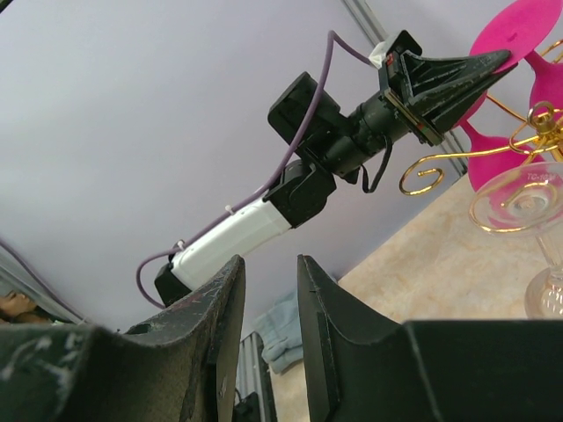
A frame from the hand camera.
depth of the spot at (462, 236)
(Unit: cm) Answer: 71.2
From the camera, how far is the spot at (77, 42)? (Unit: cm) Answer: 70.2
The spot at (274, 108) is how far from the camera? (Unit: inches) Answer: 15.2
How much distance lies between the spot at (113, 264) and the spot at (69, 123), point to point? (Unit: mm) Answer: 352
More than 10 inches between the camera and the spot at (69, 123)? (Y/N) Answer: Y
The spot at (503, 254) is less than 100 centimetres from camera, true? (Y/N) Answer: Y
